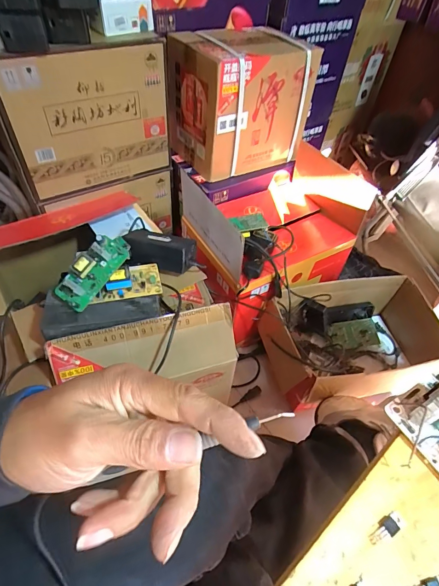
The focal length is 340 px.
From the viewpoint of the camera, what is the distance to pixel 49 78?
684 mm

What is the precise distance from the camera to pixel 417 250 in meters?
1.234

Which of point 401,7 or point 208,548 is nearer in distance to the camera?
point 208,548

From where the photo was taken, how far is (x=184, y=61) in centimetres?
80.5

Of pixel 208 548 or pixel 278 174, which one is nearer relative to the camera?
pixel 208 548

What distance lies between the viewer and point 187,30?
0.834 m

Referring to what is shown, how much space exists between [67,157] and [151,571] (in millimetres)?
832

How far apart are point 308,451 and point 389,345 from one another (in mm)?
509

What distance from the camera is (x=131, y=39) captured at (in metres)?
0.726

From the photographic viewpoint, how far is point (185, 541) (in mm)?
285

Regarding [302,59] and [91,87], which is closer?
[91,87]

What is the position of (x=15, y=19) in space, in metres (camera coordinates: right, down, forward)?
(-0.334, -0.449, 0.559)

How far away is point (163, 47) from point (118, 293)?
1.924ft

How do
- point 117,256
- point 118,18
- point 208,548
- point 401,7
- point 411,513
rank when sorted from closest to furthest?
1. point 411,513
2. point 208,548
3. point 117,256
4. point 118,18
5. point 401,7

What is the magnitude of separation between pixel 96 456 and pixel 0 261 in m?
0.888

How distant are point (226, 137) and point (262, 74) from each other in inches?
6.15

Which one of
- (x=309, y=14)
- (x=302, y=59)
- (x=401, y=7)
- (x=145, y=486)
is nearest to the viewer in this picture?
(x=145, y=486)

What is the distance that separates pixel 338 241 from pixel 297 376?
373mm

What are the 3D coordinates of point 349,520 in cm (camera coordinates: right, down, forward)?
(9.7, 17.1, 25.6)

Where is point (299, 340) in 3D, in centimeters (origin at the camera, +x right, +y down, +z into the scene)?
(22.4, 13.2, 95.1)

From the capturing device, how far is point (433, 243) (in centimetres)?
119.7

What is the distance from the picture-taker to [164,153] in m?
0.954

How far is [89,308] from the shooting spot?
57.2 centimetres
